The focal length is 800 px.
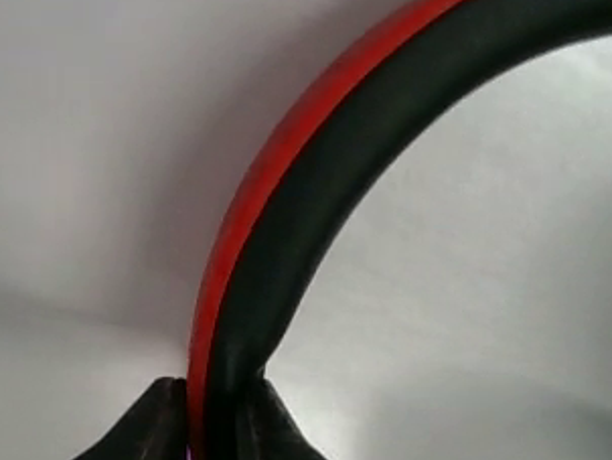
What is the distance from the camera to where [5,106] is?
0.146 metres

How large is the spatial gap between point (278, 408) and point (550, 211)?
0.084m

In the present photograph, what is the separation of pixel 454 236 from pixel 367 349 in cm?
3.1

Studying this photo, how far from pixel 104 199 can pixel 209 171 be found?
0.021m

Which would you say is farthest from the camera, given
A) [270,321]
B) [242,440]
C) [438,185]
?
[438,185]

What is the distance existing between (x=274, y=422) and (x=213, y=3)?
7.9 cm

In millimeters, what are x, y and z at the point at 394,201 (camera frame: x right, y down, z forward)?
(18, -6, 167)

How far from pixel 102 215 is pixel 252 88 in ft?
0.126

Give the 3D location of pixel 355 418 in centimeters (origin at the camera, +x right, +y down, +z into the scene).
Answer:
(1.1, 4.3, 17.8)

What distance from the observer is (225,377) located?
14.1cm

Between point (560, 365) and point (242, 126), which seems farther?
point (560, 365)

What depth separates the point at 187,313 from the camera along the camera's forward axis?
0.164 meters

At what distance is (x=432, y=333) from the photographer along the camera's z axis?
6.95 inches

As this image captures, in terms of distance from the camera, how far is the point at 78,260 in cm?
15.6

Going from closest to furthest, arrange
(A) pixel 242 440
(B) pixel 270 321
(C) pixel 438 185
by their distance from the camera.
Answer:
1. (A) pixel 242 440
2. (B) pixel 270 321
3. (C) pixel 438 185

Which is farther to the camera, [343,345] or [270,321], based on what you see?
[343,345]

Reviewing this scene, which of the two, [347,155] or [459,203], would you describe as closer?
[347,155]

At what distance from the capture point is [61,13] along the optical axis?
0.144 m

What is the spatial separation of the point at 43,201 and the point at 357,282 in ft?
0.218

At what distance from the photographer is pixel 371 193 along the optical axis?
165 mm

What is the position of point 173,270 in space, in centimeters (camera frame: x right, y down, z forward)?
(-2.7, 0.8, 16.1)

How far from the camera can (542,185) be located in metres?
0.172

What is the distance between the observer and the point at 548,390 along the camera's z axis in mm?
187
